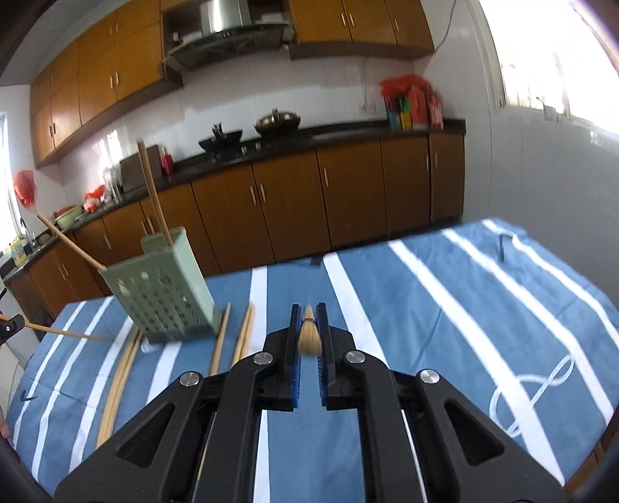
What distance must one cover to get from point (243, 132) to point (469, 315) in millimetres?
1861

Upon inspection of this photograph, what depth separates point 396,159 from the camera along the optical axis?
1384 millimetres

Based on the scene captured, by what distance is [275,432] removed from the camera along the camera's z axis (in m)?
0.173

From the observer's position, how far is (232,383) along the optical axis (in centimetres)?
6.4

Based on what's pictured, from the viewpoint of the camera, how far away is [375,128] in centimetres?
175.0

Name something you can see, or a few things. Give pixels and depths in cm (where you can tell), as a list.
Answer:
- chopstick [308,333]
- table [445,310]: 27.1 cm

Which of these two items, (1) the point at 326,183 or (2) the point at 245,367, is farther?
(1) the point at 326,183

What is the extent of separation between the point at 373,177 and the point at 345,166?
0.203 meters

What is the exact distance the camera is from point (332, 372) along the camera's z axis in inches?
2.91

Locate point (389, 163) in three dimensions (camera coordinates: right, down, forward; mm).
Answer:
(507, -561, 1391)

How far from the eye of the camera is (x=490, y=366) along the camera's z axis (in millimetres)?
179

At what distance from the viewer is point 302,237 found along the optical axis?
1.526 meters

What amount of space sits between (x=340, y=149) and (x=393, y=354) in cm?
129.1

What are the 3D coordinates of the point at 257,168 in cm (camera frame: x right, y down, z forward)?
(-29.1, -46.7, 127.2)

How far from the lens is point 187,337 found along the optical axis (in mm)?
293

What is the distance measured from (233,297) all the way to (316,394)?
0.719ft

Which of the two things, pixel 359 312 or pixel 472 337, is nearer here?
pixel 472 337
